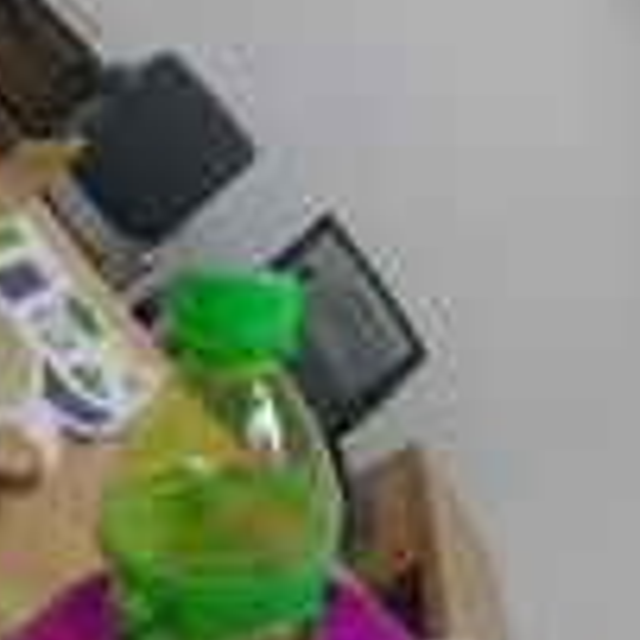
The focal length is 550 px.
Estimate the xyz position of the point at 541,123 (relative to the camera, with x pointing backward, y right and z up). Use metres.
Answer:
(-1.503, 0.695, 0.585)

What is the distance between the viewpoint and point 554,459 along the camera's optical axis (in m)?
1.67

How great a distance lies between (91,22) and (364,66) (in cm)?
128.6

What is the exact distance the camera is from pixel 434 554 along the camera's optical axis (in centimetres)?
97.0

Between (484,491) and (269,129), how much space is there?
134.3 centimetres

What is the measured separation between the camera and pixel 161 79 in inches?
46.92

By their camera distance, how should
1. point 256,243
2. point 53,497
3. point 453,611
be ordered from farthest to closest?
point 256,243, point 453,611, point 53,497

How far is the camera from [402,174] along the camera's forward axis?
1.56 metres

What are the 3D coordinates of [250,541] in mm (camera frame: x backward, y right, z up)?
(-90, -11, -38)

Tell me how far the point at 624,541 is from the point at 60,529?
1.40m

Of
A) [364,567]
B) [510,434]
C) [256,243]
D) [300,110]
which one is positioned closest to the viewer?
[364,567]

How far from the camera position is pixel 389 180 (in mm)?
1564

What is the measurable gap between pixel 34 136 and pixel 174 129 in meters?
0.98

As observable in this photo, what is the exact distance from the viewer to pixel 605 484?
55.74 inches

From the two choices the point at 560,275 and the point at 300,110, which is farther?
the point at 560,275

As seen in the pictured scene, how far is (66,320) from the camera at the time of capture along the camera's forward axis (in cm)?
40.0

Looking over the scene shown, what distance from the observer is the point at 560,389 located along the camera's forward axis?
1.76 metres

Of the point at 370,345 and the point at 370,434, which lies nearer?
the point at 370,345

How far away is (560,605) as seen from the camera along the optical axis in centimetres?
115.8

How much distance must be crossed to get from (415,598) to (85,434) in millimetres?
891

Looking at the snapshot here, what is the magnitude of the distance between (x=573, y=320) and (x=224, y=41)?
53.79 inches

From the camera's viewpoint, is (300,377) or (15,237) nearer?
(15,237)

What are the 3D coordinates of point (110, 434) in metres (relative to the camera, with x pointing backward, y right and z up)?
(-0.370, -0.147, -0.082)
